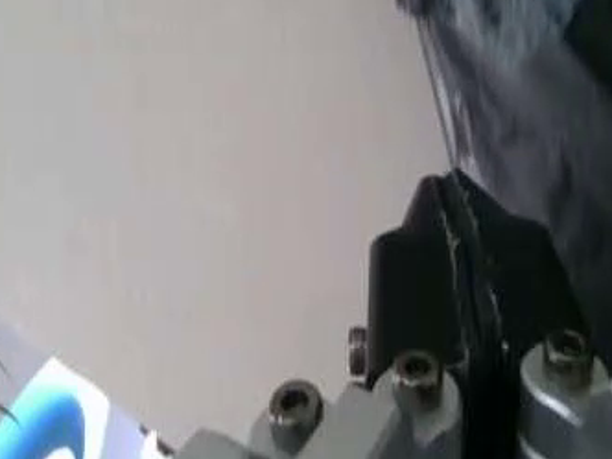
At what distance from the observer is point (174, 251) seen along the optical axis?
0.435 m

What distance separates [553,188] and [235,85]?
0.186m

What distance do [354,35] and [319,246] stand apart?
11.6 centimetres

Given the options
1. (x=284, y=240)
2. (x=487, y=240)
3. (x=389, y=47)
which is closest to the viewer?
(x=487, y=240)

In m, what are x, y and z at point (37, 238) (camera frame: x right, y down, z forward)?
(-0.222, 0.005, 0.536)

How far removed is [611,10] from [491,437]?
90 millimetres

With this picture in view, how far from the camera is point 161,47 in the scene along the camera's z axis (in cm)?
32.5

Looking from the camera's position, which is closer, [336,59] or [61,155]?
[336,59]

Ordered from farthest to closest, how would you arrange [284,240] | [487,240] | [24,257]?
[24,257] > [284,240] > [487,240]

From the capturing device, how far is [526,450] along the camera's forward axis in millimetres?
95

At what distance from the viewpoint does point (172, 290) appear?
1.529 ft

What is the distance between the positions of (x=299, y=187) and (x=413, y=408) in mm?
244

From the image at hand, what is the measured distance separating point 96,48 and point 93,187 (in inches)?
4.18

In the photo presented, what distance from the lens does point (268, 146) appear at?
32.6 centimetres

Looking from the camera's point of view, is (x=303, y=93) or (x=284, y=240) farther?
(x=284, y=240)

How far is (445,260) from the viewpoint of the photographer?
118 millimetres

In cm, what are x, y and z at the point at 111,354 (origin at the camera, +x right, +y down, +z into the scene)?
(-18.0, 8.8, 59.8)

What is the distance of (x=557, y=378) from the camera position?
91mm

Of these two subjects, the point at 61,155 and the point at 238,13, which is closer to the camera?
the point at 238,13

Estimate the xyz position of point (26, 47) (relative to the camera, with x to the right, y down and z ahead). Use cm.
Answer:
(-17.0, -8.5, 39.3)

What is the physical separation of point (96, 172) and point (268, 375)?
0.536 feet

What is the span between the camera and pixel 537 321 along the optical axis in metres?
0.103

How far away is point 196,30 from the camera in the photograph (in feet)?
1.004
